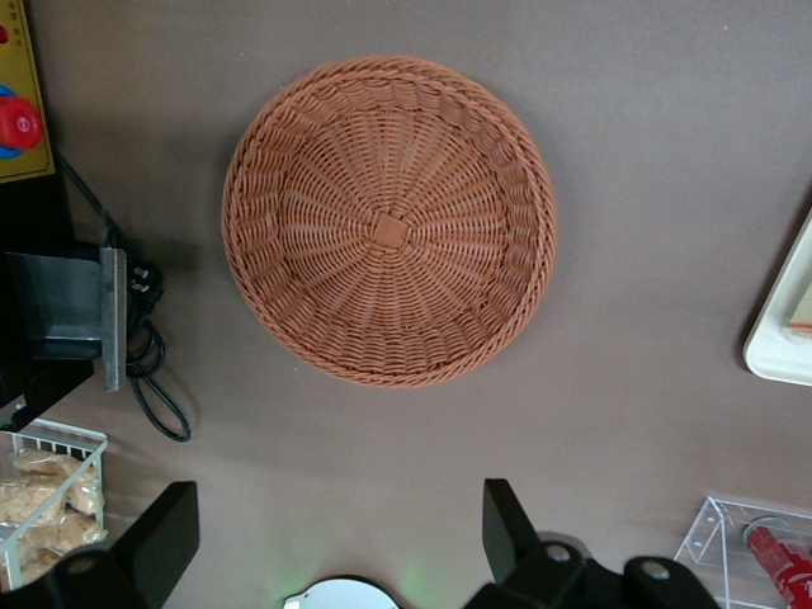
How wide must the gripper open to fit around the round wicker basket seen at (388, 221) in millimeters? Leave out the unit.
286
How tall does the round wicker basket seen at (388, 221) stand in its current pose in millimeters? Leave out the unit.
60
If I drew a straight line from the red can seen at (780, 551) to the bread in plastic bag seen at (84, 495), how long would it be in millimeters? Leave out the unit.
827
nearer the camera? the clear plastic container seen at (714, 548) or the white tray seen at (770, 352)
white tray
